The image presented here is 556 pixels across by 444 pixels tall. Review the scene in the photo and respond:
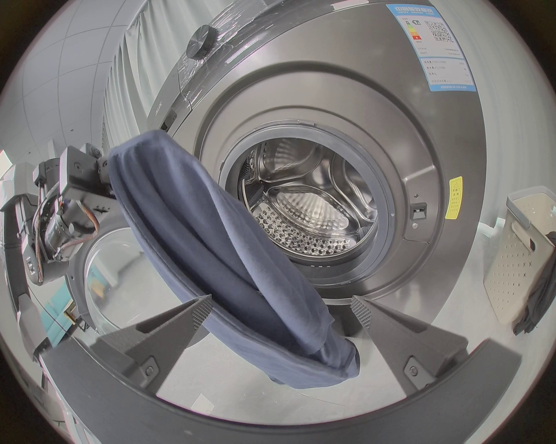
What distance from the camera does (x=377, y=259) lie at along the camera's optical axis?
8.30 inches

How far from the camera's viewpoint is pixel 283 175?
540 millimetres

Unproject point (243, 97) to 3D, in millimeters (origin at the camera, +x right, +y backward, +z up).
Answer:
(-50, -170, 174)

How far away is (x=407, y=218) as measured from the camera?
0.528 ft

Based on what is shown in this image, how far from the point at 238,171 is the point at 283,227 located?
0.344 m

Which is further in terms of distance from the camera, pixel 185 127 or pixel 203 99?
pixel 185 127

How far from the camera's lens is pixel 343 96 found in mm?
126

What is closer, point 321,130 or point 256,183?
point 321,130

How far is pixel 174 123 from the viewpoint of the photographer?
234 mm

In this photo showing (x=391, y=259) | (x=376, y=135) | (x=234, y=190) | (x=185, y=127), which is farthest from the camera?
(x=234, y=190)

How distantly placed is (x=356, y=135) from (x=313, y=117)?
0.055 meters

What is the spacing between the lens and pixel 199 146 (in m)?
0.250

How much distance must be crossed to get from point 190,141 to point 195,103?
0.077 meters

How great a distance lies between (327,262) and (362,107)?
1.029 ft

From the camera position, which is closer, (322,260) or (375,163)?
(375,163)

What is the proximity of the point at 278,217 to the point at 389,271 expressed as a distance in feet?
1.482

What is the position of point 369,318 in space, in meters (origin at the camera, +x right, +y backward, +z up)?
(0.056, -0.074, -0.060)

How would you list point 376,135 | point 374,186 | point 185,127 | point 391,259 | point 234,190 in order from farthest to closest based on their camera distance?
point 234,190
point 185,127
point 391,259
point 374,186
point 376,135

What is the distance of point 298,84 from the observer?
0.135m

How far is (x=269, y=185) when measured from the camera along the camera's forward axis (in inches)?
23.53

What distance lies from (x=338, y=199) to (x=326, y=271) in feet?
0.895

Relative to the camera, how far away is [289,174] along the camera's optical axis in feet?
1.718

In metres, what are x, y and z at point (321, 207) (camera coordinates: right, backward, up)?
(0.157, -0.540, 0.052)
